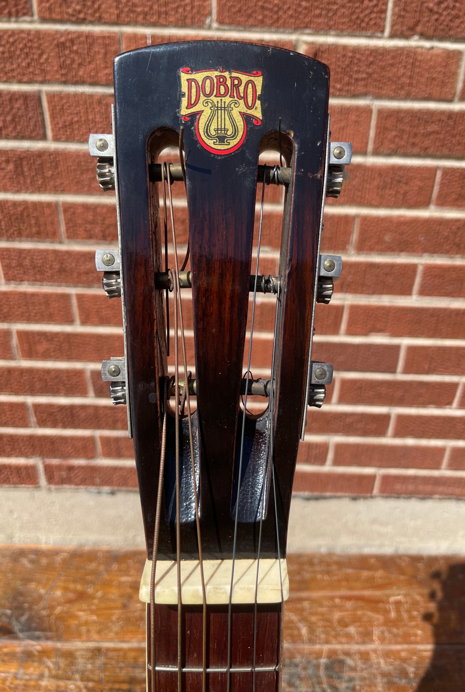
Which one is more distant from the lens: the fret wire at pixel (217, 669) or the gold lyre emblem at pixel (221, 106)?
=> the fret wire
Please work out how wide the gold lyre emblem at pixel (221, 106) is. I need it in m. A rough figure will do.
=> about 0.03 m
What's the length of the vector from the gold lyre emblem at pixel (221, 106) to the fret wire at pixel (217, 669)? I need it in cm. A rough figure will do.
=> about 22 cm
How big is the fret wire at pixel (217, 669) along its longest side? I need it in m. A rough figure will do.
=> about 0.05 m
